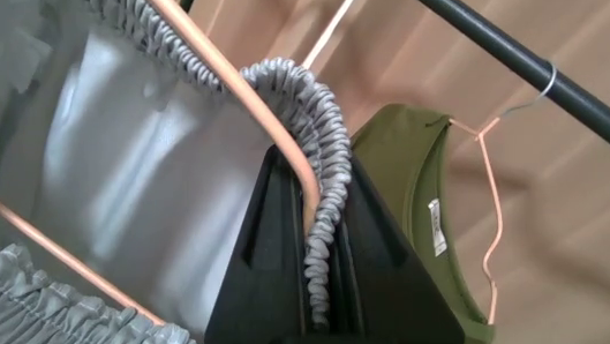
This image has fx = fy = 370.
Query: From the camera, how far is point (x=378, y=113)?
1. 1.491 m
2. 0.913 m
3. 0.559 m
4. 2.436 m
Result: 3
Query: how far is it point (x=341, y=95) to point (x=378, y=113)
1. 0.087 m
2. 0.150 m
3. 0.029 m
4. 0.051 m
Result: 1
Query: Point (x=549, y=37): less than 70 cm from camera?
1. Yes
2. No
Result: 1
